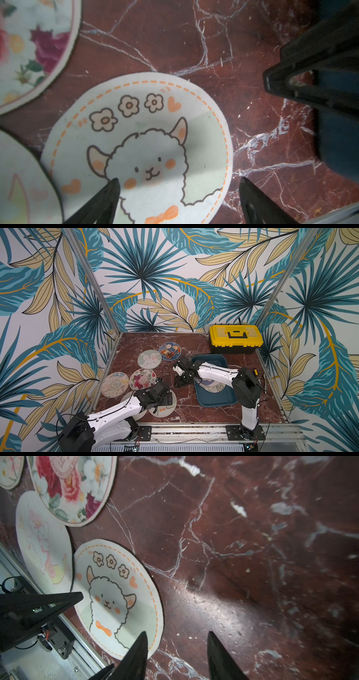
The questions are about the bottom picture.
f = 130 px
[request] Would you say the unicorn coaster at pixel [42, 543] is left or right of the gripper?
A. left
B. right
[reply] A
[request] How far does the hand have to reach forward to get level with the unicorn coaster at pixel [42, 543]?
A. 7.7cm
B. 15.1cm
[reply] B
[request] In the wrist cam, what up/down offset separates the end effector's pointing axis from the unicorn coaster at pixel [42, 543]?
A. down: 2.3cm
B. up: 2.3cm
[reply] B
